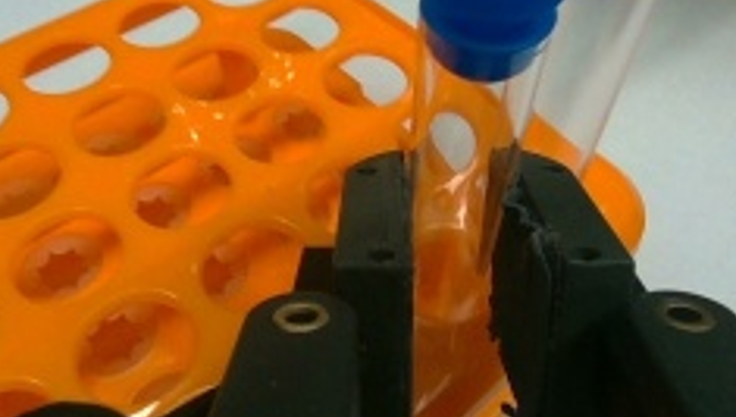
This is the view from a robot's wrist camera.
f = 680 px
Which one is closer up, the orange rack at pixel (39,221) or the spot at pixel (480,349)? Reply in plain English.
The orange rack at pixel (39,221) and the spot at pixel (480,349) differ in depth, and the closer of them is the spot at pixel (480,349).

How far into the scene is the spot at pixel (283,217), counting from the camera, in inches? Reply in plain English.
The spot at pixel (283,217) has a depth from the camera of 4.8 inches.

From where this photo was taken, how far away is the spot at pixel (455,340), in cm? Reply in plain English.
Looking through the camera, the spot at pixel (455,340) is about 9.3 centimetres away.

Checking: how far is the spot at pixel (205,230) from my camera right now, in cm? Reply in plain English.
The distance between the lens and the spot at pixel (205,230) is 11.9 centimetres.

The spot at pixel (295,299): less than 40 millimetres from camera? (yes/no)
No

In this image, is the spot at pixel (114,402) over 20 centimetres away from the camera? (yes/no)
No

